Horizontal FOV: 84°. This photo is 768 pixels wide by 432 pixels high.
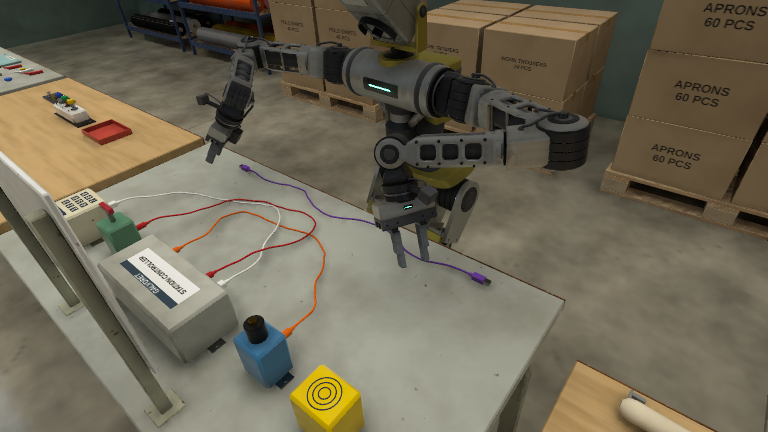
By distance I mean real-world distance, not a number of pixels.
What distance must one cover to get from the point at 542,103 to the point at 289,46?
72.50 inches

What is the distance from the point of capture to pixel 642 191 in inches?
100.77

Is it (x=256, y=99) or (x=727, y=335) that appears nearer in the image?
(x=727, y=335)

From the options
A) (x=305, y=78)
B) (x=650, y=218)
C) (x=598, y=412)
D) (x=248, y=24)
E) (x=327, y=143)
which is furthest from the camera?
(x=248, y=24)

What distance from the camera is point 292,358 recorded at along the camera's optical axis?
2.521 ft

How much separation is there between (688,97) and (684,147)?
267 mm

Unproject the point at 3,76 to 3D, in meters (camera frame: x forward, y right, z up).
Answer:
(2.262, -2.027, 0.743)

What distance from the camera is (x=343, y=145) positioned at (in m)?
3.281

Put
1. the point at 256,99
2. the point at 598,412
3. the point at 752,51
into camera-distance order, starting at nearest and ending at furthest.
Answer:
the point at 598,412
the point at 752,51
the point at 256,99

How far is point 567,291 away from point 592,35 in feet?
5.074

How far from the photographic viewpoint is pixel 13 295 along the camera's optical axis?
84.20 inches

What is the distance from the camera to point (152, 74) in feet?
16.279

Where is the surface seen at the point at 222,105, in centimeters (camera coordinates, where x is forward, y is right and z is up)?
(108.6, -41.3, 28.3)

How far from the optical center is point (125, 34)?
21.954 ft

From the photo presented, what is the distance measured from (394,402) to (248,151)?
9.540 ft

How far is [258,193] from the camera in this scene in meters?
1.216

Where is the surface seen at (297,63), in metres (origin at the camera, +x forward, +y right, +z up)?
(1.243, -0.253, 0.446)

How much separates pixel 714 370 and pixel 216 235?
73.20 inches

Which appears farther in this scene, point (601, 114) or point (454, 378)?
point (601, 114)

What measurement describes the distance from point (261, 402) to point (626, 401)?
661mm

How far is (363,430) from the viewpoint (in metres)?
0.658

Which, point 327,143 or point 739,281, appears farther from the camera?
point 327,143

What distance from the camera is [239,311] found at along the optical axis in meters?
0.864
